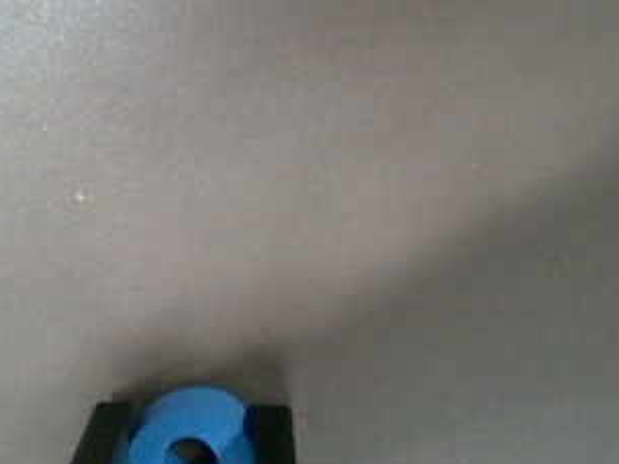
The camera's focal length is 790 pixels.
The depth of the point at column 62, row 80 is 14 centimetres.
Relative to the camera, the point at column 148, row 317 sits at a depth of 15 centimetres.
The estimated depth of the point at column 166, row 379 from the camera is 16 centimetres.
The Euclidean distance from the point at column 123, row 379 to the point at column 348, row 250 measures 5 centimetres.
